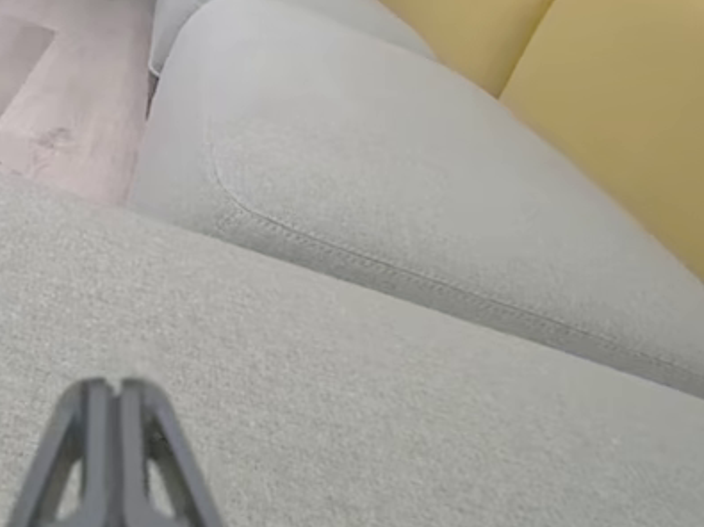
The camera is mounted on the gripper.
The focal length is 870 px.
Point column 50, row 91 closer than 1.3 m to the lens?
No.
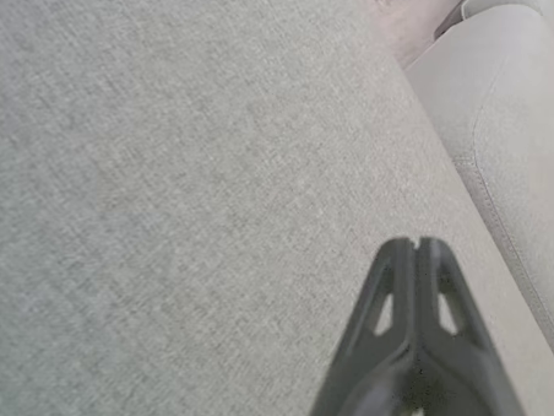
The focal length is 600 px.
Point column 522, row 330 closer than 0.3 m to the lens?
No.
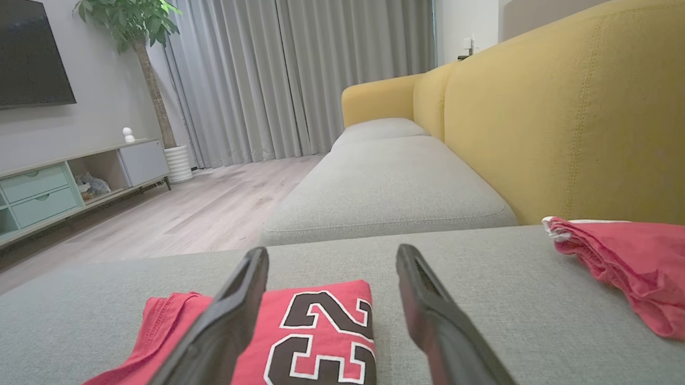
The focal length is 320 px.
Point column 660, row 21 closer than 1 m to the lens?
Yes.
